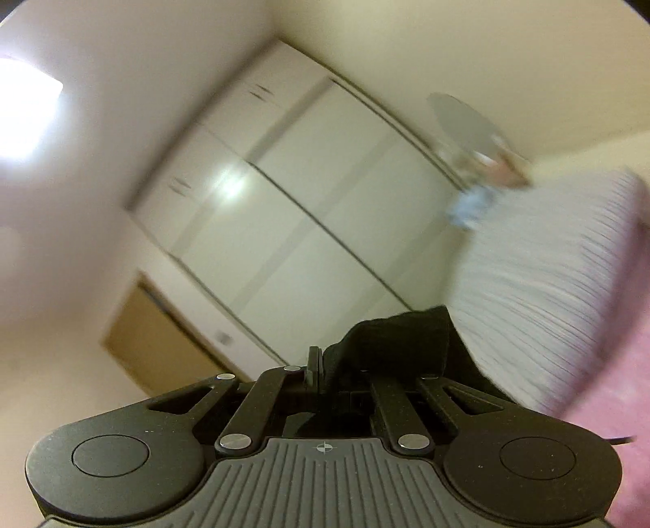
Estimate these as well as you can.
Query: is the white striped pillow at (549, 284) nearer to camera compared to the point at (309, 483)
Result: no
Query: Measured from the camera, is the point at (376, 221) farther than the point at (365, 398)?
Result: yes
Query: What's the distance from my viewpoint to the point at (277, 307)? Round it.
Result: 7 ft
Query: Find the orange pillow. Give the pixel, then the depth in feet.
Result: orange pillow not found
